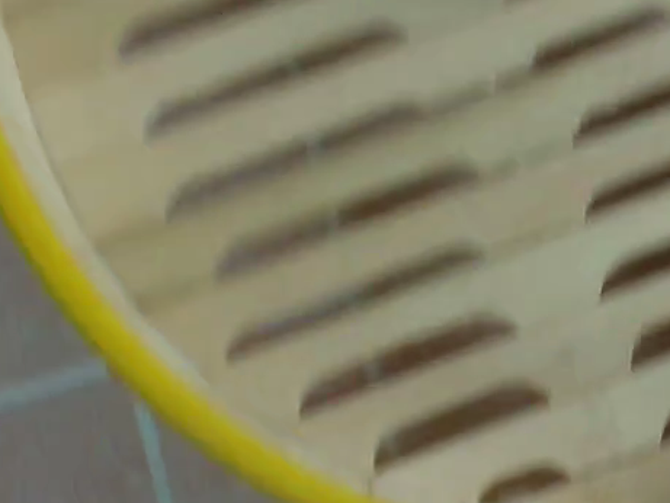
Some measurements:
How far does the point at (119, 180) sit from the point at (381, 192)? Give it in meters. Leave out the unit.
0.047
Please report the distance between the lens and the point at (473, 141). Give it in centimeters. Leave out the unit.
24.0
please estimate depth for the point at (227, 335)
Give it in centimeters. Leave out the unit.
23.9
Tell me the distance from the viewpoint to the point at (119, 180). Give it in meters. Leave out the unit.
0.239
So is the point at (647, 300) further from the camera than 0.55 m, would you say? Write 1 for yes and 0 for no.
0
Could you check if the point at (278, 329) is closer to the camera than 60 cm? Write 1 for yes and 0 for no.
1
